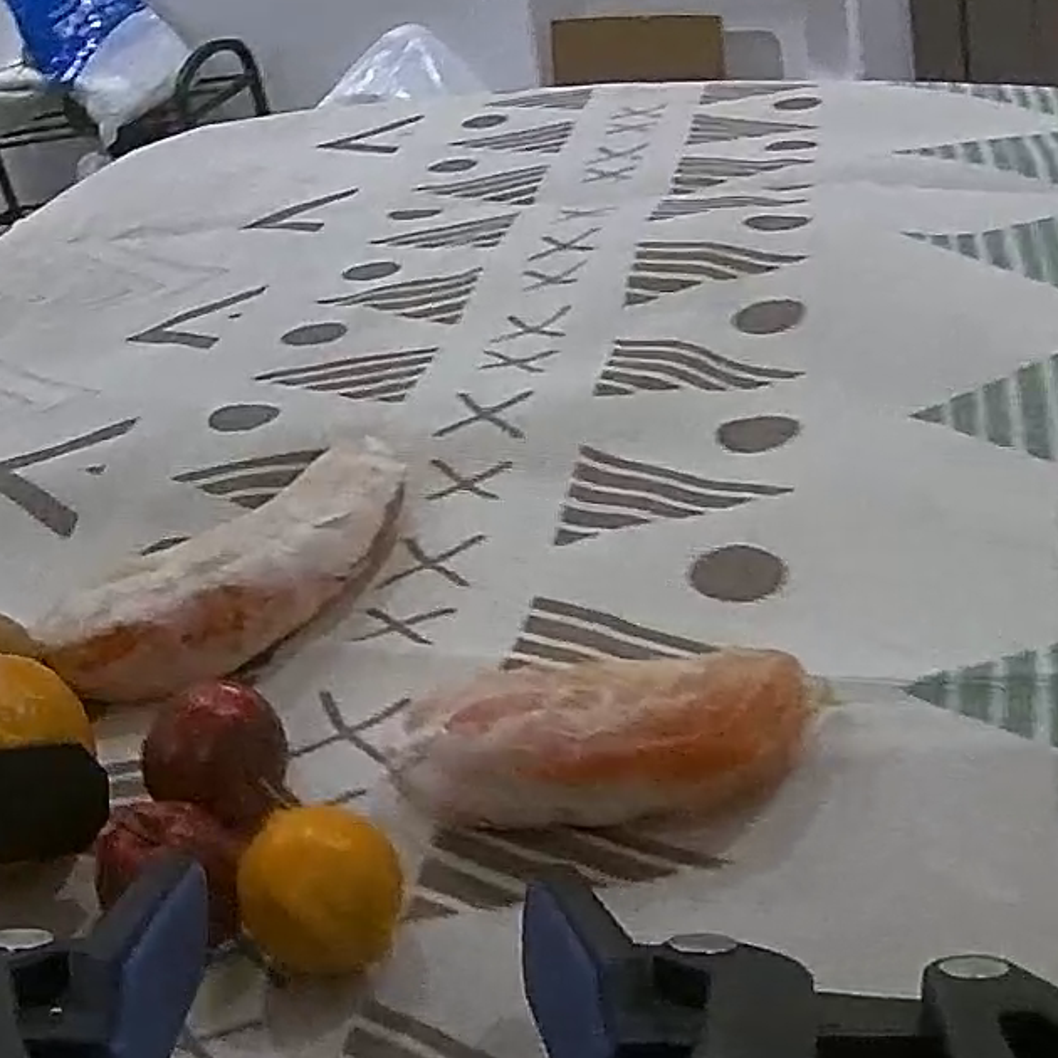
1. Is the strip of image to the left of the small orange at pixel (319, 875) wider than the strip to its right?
no
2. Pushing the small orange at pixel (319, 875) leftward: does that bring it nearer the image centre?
no
